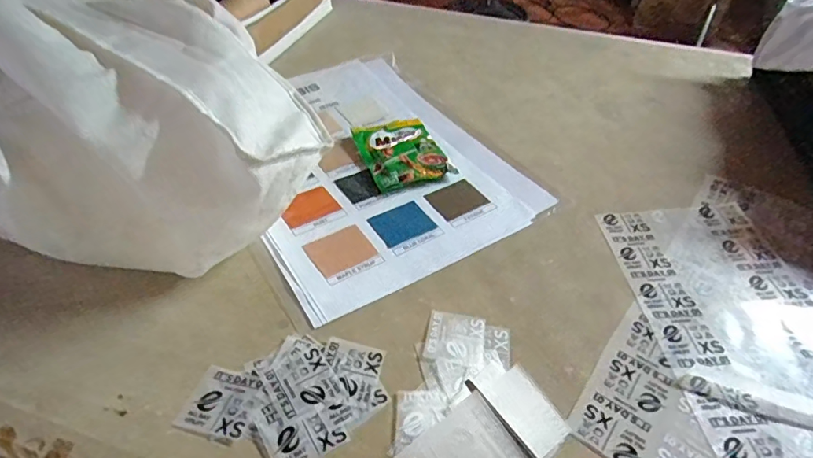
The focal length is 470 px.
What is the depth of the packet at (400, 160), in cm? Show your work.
Endpoints: (363, 162), (437, 143)
Real size ≈ 7.8 cm
Size in pixels = √((437 − 363)² + (162 − 143)²) = 76 px
Depth = focal length × real size / size in pixels = 470 × 7.8 / 76 = 48.2 cm
